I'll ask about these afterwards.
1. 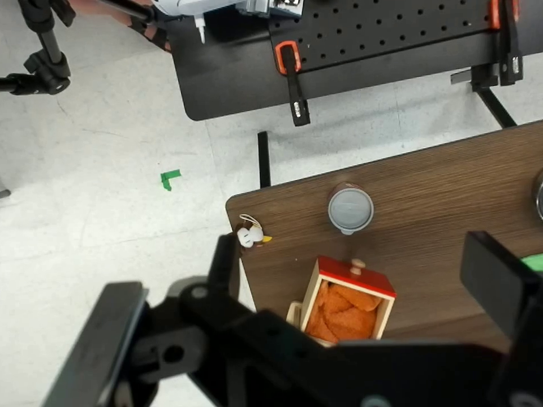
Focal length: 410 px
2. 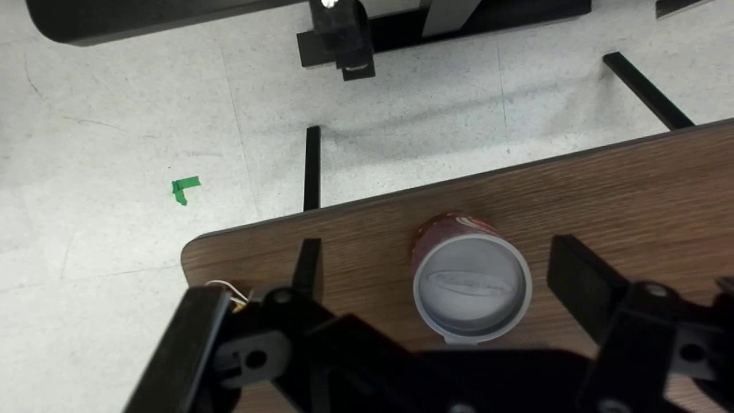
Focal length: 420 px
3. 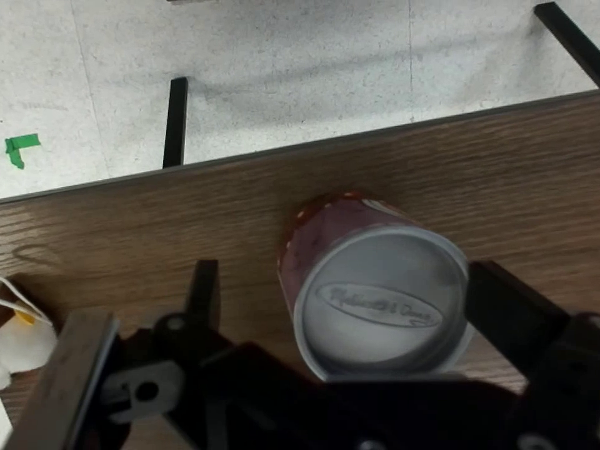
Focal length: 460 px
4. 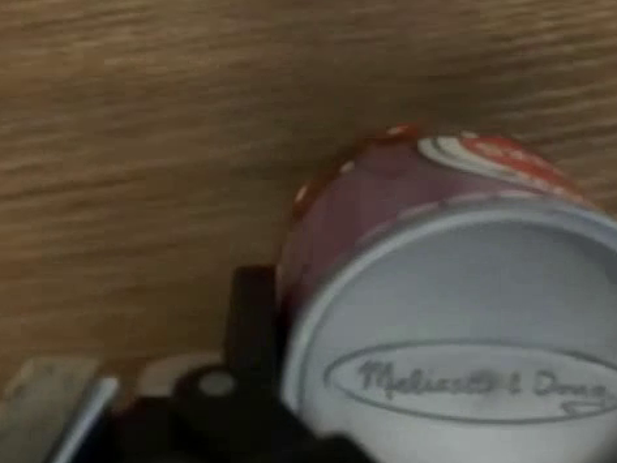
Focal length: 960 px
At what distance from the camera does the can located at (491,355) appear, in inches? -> I'd say 5.6 inches.
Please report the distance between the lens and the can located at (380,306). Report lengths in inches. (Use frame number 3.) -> Close to 6.7 inches.
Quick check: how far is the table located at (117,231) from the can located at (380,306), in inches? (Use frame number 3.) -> My estimate is 5.3 inches.
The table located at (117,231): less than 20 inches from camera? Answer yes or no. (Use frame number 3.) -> yes
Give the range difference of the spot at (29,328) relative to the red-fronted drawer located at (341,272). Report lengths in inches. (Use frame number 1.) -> Depth difference is 43.1 inches.
